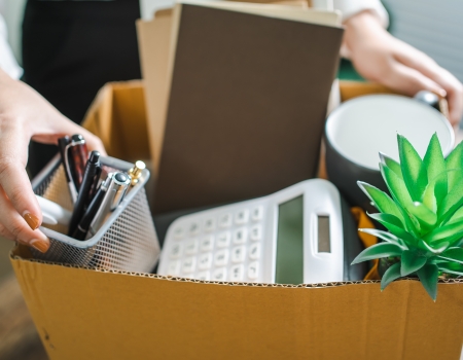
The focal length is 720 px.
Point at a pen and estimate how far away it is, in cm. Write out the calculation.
Pixel: (85, 189)
Edge pixels: (71, 234), (98, 152)
Size in pixels = sqrt((98 - 71)**2 + (234 - 152)**2) = 86 px
Real size ~ 6.1 cm
Distance from the camera = focal length * real size / size in pixels = 720 * 6.1 / 86 = 51.1 cm
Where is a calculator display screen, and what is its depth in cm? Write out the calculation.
Pixel: (290, 242)
Edge pixels: (288, 283), (292, 199)
Size in pixels = sqrt((292 - 288)**2 + (283 - 199)**2) = 84 px
Real size ~ 6.2 cm
Distance from the camera = focal length * real size / size in pixels = 720 * 6.2 / 84 = 53.1 cm
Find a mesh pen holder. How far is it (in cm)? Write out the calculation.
Pixel: (113, 235)
Edge pixels: (32, 186), (158, 255)
Size in pixels = sqrt((158 - 32)**2 + (255 - 186)**2) = 144 px
Real size ~ 10.6 cm
Distance from the camera = focal length * real size / size in pixels = 720 * 10.6 / 144 = 53.0 cm
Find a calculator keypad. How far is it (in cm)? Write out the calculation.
Pixel: (219, 246)
Edge pixels: (168, 258), (263, 235)
Size in pixels = sqrt((263 - 168)**2 + (258 - 235)**2) = 98 px
Real size ~ 7.6 cm
Distance from the camera = focal length * real size / size in pixels = 720 * 7.6 / 98 = 55.8 cm
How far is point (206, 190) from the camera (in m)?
0.654
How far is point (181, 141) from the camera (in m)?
0.641
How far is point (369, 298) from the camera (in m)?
0.451
